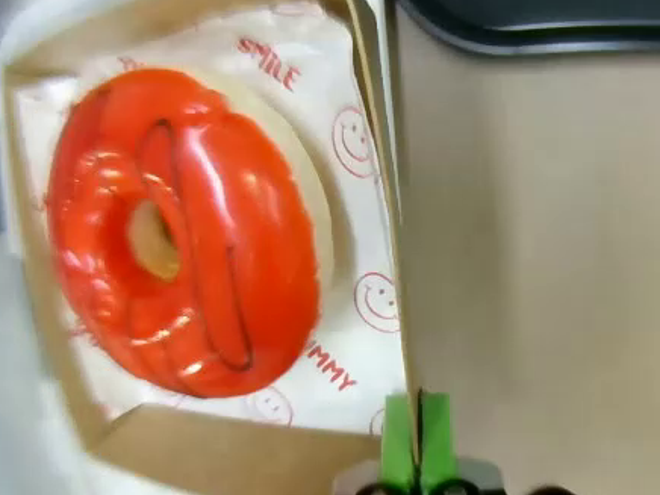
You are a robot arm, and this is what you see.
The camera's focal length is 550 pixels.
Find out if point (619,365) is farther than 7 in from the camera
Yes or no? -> Yes
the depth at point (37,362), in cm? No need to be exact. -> 39 cm.
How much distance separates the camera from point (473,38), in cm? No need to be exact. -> Close to 23 cm.
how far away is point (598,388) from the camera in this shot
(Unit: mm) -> Looks like 241 mm.
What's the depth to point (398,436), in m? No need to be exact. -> Somewhere near 0.12 m.
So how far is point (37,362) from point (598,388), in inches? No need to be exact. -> approx 16 in
